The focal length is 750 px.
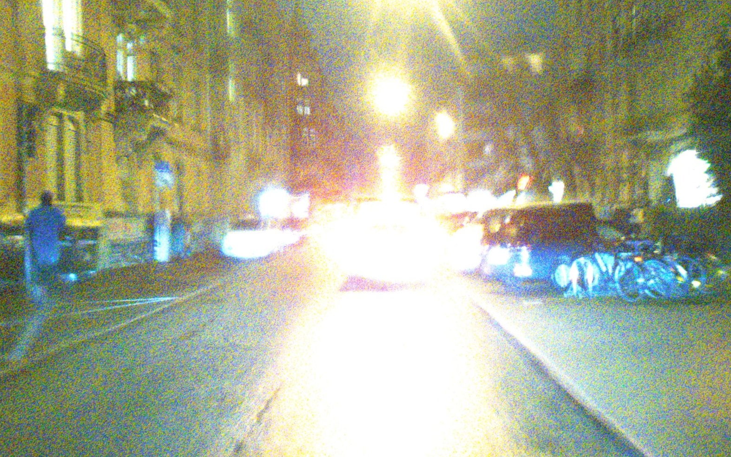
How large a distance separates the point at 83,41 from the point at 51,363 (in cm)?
1387

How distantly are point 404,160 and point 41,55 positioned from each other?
34.8 m

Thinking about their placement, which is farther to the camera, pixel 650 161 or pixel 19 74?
pixel 650 161

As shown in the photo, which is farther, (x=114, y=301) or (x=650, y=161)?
(x=650, y=161)

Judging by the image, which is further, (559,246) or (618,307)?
(559,246)

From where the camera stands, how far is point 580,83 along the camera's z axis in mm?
42091

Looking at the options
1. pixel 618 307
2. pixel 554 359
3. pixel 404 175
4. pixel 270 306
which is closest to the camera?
pixel 554 359

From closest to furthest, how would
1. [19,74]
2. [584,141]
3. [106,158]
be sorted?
1. [19,74]
2. [106,158]
3. [584,141]

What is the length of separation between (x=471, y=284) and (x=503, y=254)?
2381mm

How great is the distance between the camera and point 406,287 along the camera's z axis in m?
15.9

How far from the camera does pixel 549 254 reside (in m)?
14.5

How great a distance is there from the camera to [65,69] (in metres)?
18.9

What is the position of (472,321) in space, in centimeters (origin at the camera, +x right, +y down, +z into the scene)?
(156, 129, 1093)

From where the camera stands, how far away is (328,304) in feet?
43.4

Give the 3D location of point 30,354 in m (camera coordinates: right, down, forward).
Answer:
(-3.62, 1.30, 8.31)

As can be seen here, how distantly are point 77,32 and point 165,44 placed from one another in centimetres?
797

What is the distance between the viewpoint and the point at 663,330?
9.56m

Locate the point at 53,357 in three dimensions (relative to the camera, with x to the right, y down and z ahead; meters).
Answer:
(-3.37, 1.32, 8.31)

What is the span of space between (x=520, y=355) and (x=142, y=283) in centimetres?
1149

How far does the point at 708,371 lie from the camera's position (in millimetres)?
7054

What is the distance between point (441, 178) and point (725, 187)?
32965mm

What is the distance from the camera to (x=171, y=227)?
1011 inches

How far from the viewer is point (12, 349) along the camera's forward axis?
28.4ft
